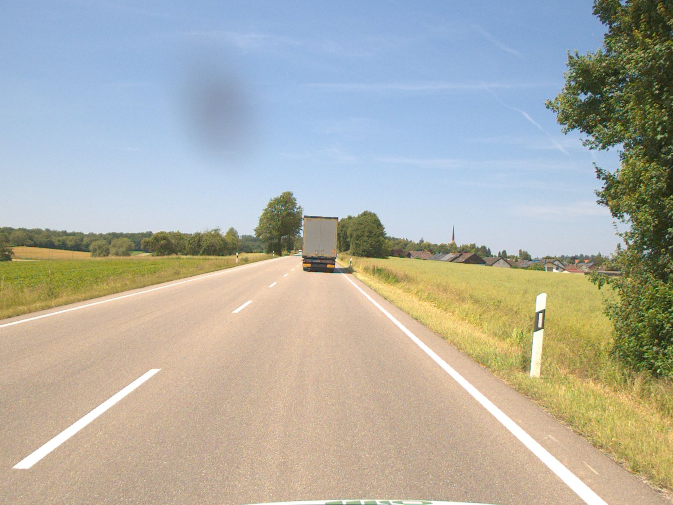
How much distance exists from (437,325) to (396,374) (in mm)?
5907

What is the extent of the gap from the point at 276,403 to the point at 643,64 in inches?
292

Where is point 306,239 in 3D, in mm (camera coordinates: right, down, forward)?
(-2204, -914, 49663)

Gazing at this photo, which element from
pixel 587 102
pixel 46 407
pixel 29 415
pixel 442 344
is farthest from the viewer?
pixel 587 102

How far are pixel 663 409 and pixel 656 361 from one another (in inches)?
71.8

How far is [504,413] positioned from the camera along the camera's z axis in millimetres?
6562

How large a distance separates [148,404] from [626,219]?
319 inches

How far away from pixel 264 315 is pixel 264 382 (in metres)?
8.11

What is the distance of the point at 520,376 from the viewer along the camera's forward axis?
8425 millimetres

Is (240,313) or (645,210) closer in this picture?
(645,210)

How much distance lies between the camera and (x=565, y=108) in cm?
1373

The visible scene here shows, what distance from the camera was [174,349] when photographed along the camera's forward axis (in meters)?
10.5

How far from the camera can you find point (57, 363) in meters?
8.90

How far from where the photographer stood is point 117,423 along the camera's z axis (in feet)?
19.8

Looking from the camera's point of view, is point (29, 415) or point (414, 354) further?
point (414, 354)

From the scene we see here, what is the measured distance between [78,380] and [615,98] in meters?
10.0

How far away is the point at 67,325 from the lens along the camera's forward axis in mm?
13419

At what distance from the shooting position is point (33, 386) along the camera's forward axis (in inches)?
296

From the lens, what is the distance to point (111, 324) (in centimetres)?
1374

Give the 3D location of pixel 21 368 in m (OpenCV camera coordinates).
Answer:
(-4.02, 1.41, 8.72)

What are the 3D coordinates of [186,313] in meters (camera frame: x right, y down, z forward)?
(-3.60, 1.40, 16.38)

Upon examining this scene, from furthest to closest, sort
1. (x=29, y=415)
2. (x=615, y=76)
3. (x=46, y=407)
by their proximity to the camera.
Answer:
1. (x=615, y=76)
2. (x=46, y=407)
3. (x=29, y=415)

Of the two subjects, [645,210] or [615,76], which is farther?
[615,76]
